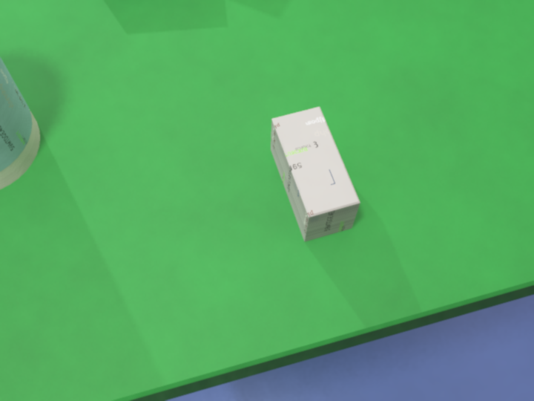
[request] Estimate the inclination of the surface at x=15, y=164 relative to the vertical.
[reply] 0 degrees
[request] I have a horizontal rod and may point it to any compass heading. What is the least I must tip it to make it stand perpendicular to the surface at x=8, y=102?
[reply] 0 degrees
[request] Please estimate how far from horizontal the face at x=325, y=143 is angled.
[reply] 0 degrees
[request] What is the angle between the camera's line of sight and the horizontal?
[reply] 63 degrees
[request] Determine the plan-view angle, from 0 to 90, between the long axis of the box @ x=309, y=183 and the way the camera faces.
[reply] 19 degrees
